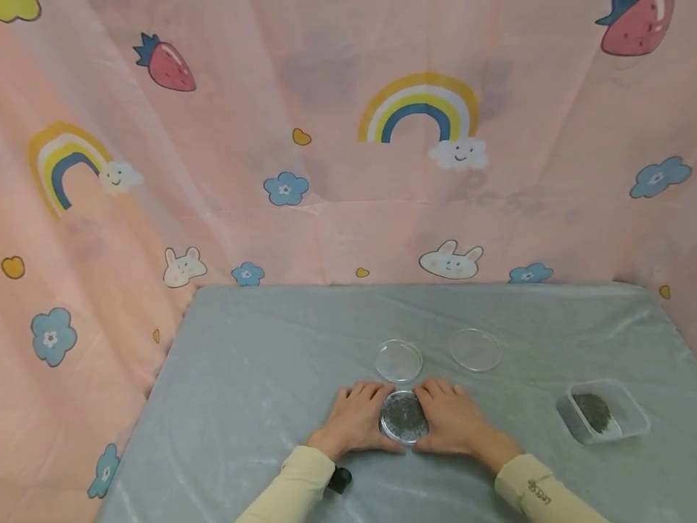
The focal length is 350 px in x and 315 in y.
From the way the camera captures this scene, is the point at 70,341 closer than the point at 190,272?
Yes

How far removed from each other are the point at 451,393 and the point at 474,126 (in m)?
0.465

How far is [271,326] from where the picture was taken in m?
0.755

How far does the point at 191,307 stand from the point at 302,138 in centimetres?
51.1

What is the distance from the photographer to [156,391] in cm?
67.1

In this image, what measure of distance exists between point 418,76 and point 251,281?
590mm

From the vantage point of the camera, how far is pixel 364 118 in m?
0.555

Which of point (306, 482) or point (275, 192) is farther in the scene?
point (275, 192)

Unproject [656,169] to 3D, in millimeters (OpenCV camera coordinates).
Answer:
(488, -162, 586)

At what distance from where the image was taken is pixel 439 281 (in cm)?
79.9

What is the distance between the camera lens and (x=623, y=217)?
657 mm

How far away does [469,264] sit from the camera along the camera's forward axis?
0.760 meters

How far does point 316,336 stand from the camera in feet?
2.386

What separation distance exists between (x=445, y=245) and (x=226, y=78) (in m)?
0.511

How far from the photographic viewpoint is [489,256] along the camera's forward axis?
0.741m

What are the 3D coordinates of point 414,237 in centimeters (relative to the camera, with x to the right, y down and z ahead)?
(13.2, -5.4, 71.5)

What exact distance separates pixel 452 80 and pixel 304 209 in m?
0.349

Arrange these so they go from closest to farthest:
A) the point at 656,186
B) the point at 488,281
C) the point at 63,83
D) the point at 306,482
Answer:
the point at 306,482, the point at 63,83, the point at 656,186, the point at 488,281

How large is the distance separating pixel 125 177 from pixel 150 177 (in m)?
0.043

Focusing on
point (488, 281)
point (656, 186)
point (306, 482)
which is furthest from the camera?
point (488, 281)

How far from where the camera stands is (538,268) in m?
0.759

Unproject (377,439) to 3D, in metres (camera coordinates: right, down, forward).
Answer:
(0.043, 0.301, 0.539)
